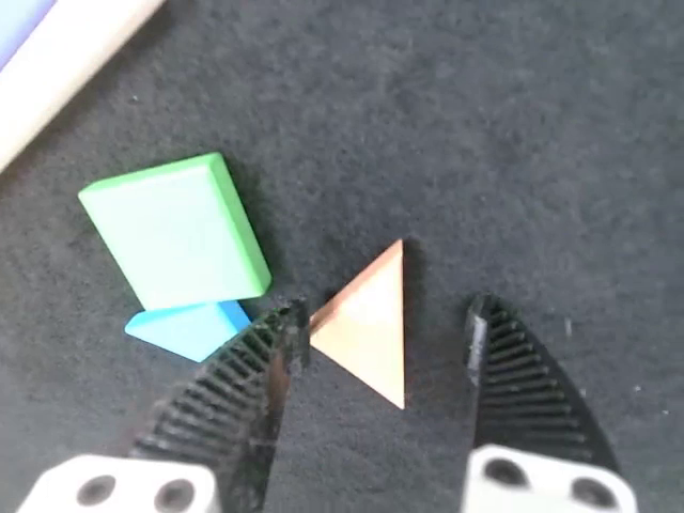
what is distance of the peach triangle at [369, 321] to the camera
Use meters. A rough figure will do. 0.12 m
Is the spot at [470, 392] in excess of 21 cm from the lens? no
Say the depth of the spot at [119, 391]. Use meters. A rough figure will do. 0.16 m
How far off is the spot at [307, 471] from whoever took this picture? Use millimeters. 168 mm
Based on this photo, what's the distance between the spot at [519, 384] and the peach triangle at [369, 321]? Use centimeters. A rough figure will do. 4 cm
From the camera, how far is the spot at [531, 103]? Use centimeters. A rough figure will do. 9 cm
